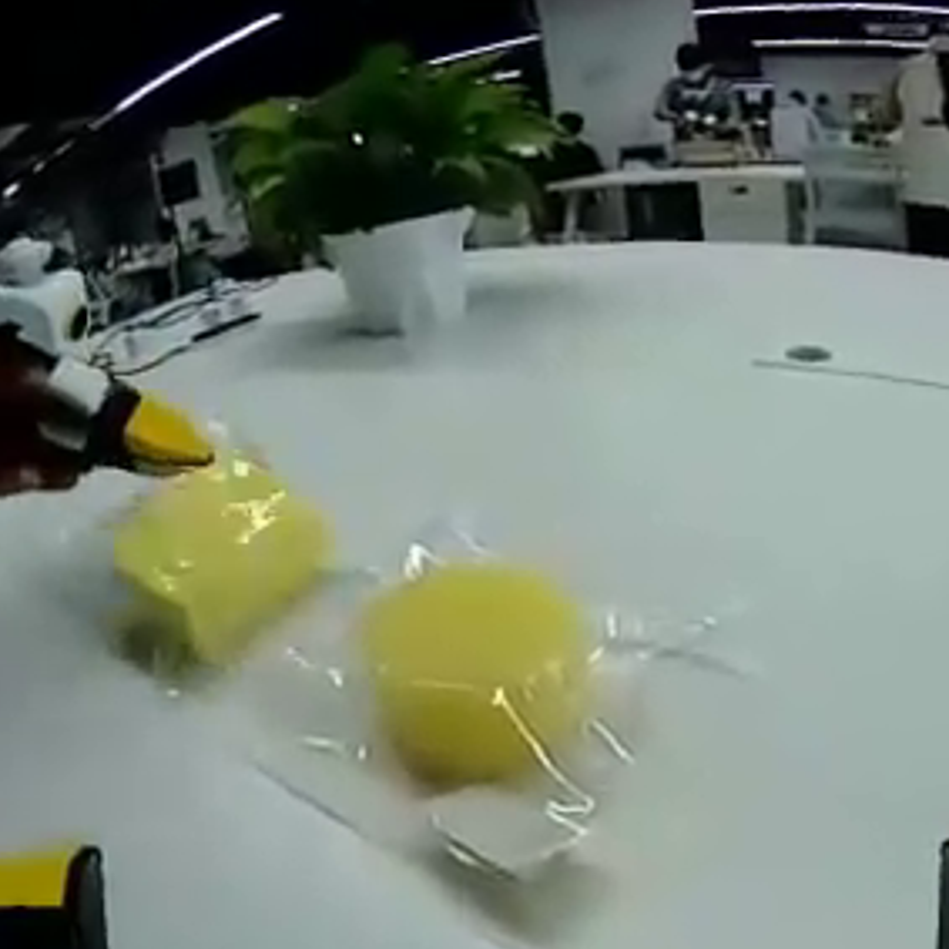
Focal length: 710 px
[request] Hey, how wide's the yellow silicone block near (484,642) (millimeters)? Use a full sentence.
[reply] The real-world width of the yellow silicone block near (484,642) is close to 71 mm.
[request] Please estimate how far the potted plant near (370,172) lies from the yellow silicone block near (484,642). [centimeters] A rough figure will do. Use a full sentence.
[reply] The potted plant near (370,172) and the yellow silicone block near (484,642) sit about 62 cm from each other.
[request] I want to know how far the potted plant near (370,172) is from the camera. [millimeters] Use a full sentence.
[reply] The distance from the camera to the potted plant near (370,172) is 655 mm.
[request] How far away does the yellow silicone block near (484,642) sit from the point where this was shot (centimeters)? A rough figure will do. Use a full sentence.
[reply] In camera coordinates, the yellow silicone block near (484,642) has a depth of 23 cm.
